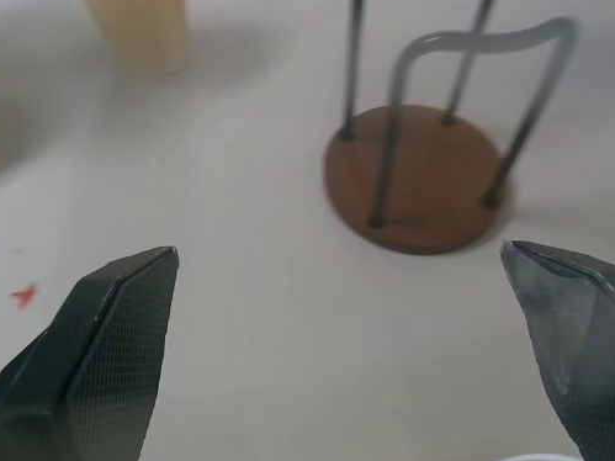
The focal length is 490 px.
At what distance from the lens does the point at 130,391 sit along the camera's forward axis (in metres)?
0.073

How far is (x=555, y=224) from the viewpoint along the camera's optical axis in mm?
270

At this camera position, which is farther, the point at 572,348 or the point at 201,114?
the point at 201,114

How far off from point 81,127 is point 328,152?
16.0 cm

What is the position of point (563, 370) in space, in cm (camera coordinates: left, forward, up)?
(-4.3, 8.2, -2.3)

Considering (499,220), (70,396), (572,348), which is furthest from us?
(499,220)

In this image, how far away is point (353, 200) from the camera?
272mm

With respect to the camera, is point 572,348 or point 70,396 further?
point 572,348

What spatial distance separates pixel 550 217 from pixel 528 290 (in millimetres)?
204

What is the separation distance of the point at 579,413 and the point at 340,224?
195mm

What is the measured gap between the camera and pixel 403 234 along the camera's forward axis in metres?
0.260

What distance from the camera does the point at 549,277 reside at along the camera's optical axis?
0.085 m

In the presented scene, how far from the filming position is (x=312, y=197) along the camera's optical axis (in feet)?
0.913

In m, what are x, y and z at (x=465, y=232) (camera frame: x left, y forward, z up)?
(-0.084, 0.261, -0.001)

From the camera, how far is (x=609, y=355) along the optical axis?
0.071 metres

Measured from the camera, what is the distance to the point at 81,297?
7.1 cm

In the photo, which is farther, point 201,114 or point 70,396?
point 201,114

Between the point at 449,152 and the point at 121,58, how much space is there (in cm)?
22.4

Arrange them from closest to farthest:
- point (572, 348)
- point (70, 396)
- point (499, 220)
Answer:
point (70, 396)
point (572, 348)
point (499, 220)

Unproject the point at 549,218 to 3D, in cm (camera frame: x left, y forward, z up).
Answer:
(-13.4, 27.2, 0.7)

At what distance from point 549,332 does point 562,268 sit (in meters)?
0.012

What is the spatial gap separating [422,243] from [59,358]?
21.5cm

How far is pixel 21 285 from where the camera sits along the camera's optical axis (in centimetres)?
24.6
